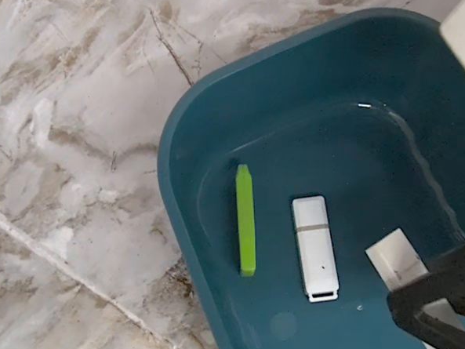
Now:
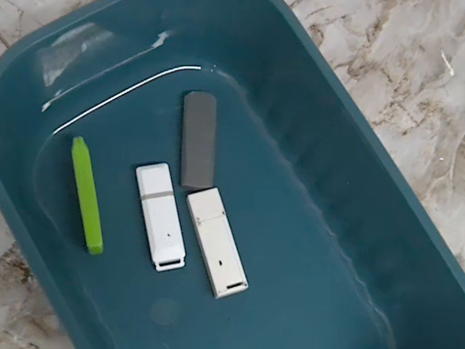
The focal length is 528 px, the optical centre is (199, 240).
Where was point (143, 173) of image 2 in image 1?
[300, 205]
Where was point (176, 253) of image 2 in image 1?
[330, 286]
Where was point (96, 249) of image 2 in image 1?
[249, 272]
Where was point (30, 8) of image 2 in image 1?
[209, 40]
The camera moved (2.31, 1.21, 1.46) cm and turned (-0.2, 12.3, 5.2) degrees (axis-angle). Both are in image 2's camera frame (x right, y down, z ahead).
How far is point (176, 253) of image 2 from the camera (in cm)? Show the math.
Match in image 1: (330, 286)
Lens distortion: small
With the camera's turn undone = (330, 286) rotated by (0.2, -12.3, -5.2) degrees = (218, 276)
Parallax in x = 218 - 176 = 42 px
Pixels from centre = 218 - 199 = 19 px
Depth = (focal length * move right - pixels from centre * move ahead) / parallax = (528 * 2.31 - 19 * 1.46) / 42 = (1219.68 - 27.74) / 42 = 1191.94 / 42 = 28.4 cm
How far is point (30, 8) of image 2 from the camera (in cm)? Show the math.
Match in image 1: (209, 40)
Lens distortion: small, but non-square pixels can throw off triangulation
Depth by eye: about 30.7 cm
